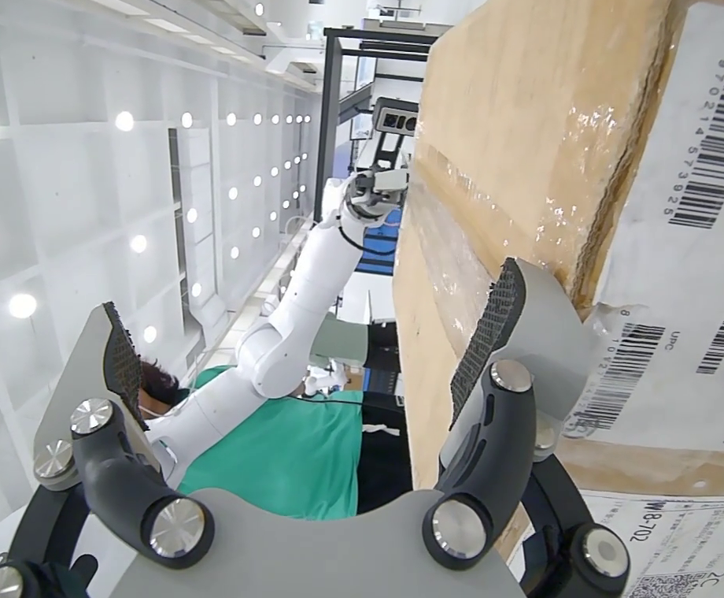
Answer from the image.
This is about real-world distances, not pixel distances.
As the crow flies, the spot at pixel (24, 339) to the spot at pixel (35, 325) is 16 cm.
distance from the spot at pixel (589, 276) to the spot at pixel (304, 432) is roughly 86 cm
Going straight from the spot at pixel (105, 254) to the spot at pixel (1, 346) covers 134 cm.
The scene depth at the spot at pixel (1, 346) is 308 cm.
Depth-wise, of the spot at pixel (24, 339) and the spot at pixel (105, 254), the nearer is the spot at pixel (24, 339).
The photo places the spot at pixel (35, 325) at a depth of 336 cm.
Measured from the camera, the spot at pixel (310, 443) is 87 cm away.
